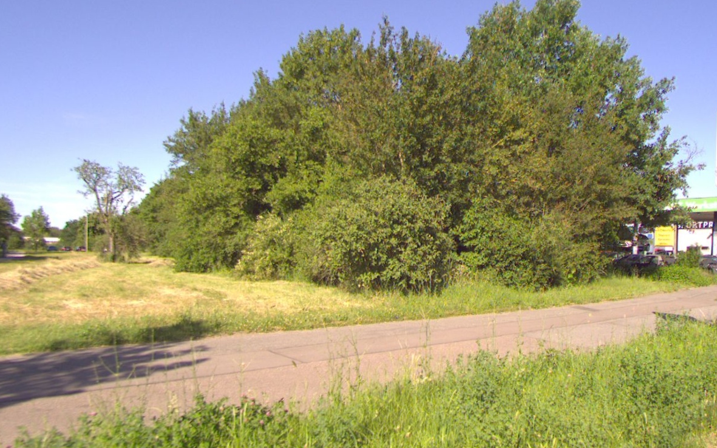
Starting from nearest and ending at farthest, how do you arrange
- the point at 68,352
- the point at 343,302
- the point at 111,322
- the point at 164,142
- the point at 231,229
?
the point at 68,352 < the point at 111,322 < the point at 343,302 < the point at 231,229 < the point at 164,142

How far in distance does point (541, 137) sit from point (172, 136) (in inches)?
772

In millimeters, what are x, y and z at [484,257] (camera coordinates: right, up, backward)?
(3650, -923, -17317)

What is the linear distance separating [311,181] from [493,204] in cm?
752

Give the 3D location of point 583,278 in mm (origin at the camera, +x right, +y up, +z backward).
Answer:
(8416, -1949, -22141)

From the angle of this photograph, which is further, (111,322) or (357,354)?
(111,322)

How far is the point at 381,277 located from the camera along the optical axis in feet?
45.3

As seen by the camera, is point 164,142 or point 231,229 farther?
point 164,142

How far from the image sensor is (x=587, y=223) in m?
22.4

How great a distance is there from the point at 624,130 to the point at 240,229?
57.4ft

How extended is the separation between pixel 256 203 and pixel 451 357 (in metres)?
18.6

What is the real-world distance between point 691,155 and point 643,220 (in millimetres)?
5243

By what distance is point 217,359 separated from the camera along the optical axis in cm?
726

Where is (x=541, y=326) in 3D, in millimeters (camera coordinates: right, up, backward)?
(3458, -1873, -11163)

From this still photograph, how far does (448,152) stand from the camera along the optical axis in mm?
17585

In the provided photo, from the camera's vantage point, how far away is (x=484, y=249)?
17322 millimetres

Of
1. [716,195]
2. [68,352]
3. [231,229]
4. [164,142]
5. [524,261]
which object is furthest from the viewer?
[716,195]

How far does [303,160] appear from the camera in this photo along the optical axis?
23942 millimetres

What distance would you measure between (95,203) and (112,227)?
2.31m

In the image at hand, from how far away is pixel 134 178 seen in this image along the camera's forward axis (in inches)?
1930

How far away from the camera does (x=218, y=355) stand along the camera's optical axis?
7.41 meters

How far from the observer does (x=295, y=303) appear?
12.7 meters
